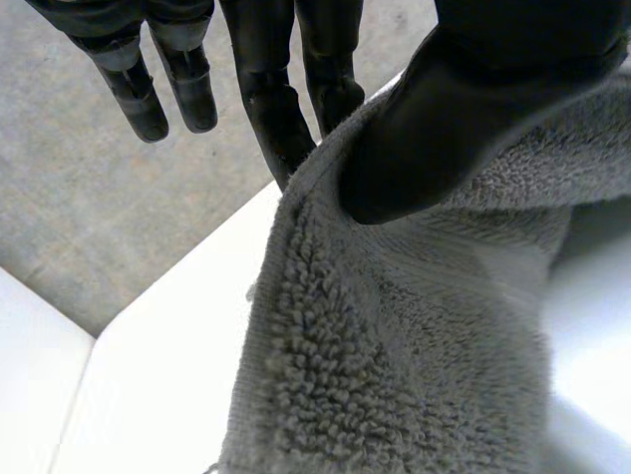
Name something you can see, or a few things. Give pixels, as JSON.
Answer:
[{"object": "towel", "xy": [396, 366]}]

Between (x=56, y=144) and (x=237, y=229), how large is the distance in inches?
11.68

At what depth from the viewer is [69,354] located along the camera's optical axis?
55.7cm

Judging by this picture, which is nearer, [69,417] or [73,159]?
[69,417]

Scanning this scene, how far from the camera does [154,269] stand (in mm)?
676

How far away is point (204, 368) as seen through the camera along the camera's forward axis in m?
0.36

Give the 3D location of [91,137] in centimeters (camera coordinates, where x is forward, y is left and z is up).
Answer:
(59.6, 34.3, 15.3)

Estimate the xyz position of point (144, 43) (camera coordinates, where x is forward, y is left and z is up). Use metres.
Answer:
(0.590, 0.259, 0.293)

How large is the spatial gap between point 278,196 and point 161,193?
0.20 m

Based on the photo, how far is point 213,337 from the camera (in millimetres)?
392

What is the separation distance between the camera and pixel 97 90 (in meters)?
0.58

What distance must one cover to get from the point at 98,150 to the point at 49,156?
67 millimetres

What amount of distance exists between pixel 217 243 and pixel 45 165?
0.919 feet

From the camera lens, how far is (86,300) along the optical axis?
0.65 metres

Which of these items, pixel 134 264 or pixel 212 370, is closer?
pixel 212 370

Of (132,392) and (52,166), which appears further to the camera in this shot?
(52,166)

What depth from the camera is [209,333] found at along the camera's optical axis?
405 millimetres

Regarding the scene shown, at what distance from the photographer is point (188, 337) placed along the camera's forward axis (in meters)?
0.43
